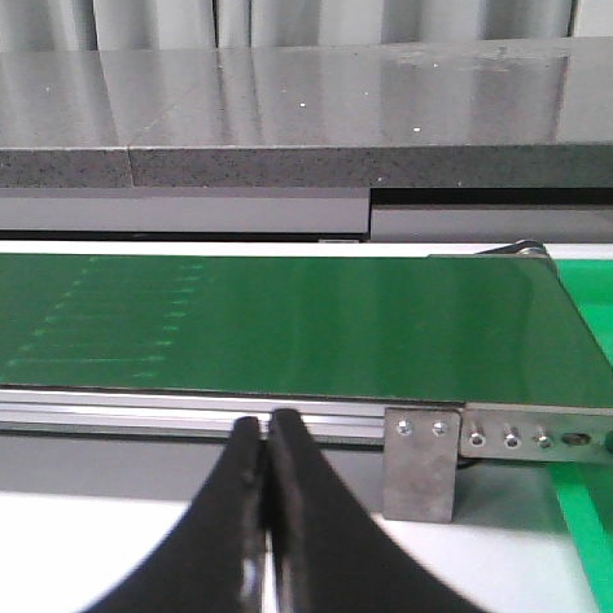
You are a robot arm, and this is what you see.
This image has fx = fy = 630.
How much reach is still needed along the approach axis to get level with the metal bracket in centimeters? 14.2 cm from the fingertips.
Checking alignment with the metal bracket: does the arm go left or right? My answer: right.
